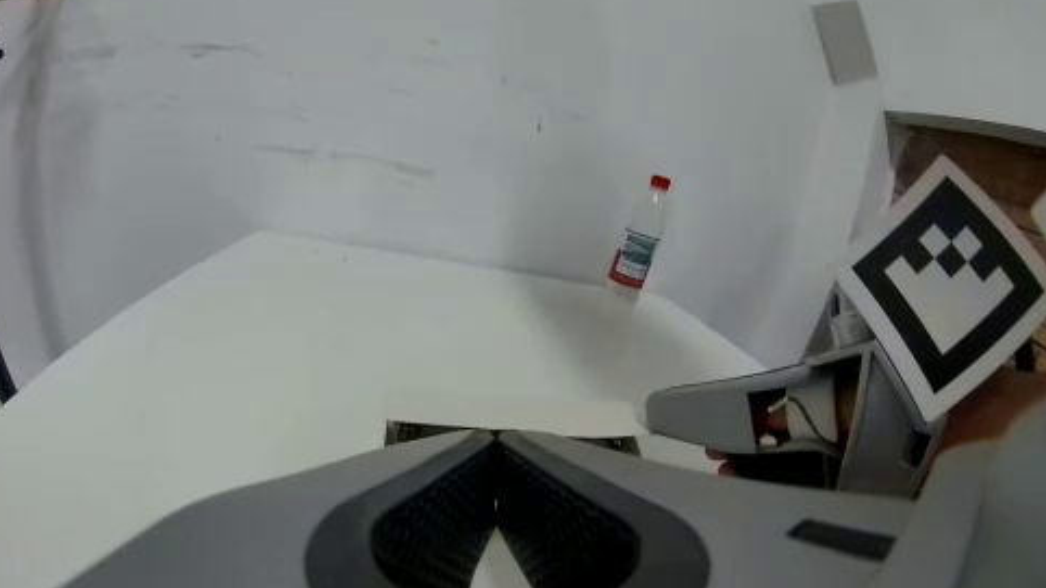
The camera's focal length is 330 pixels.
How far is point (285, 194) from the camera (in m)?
0.483
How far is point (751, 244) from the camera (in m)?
0.708
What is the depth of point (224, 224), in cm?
47.2
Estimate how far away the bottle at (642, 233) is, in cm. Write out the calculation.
Real size ~ 19.5 cm
Opposite edges: (623, 286), (664, 178)
Size in pixels = sqrt((664 - 623)**2 + (286 - 178)**2) = 116 px
Depth = focal length * real size / size in pixels = 330 * 19.5 / 116 = 55.5 cm
